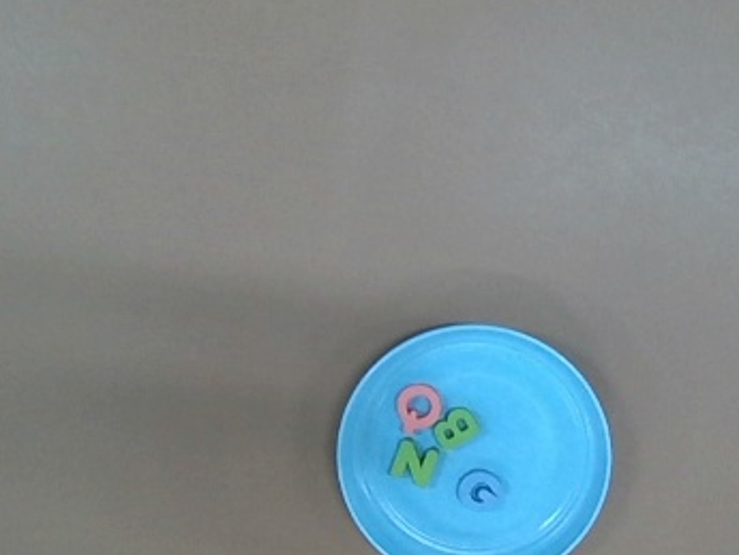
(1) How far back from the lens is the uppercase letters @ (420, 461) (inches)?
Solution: Approximately 24 inches.
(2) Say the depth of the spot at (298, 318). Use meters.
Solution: Approximately 0.62 meters.
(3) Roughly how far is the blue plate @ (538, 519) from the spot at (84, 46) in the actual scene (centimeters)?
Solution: Approximately 47 centimeters.
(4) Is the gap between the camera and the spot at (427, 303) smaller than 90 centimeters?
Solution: Yes.
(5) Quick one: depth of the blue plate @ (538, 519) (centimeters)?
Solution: Approximately 60 centimeters.
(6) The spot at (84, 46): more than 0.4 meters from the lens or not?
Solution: Yes.
